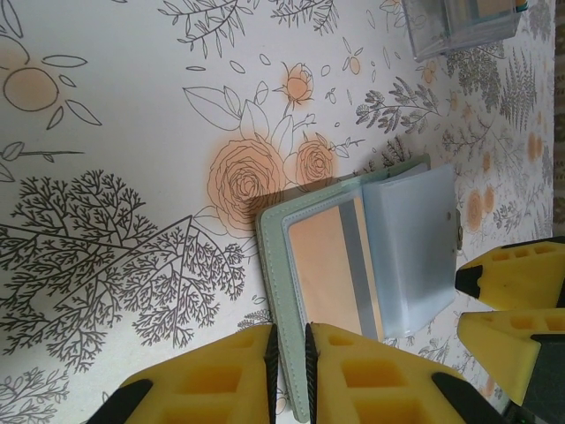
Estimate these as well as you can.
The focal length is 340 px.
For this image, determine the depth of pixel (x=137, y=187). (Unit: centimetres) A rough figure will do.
11 centimetres

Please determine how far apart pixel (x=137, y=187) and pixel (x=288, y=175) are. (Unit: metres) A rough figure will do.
0.07 metres

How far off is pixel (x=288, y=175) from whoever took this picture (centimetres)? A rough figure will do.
16 centimetres

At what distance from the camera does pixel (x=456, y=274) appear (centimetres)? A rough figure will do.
22 centimetres

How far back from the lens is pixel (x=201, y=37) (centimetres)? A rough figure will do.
13 centimetres

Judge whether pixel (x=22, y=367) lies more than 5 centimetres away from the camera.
yes

